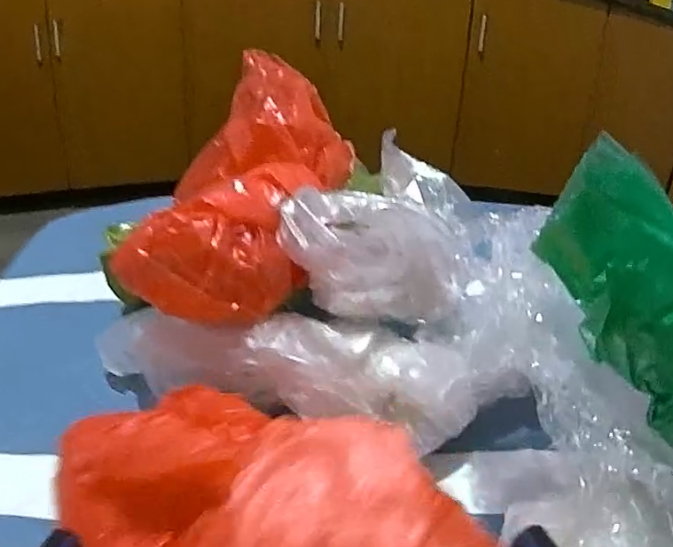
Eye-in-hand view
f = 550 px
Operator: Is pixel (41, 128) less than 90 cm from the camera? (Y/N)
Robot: N
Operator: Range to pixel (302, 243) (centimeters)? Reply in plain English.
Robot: The depth is 15.4 cm.
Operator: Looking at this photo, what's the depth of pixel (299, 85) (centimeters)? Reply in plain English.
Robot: I'd say 21.2 cm.
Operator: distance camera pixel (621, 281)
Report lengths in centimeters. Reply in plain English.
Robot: Roughly 10.9 cm from the viewpoint.
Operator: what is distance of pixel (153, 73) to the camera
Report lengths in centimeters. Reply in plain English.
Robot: I'd estimate 133.9 cm.
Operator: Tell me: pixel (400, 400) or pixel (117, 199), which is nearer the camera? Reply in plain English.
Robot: Going with pixel (400, 400).
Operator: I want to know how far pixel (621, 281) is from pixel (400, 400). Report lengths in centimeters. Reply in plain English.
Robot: About 7.7 cm apart.
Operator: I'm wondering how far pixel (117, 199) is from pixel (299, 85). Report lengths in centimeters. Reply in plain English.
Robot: Best guess: 149.8 cm.
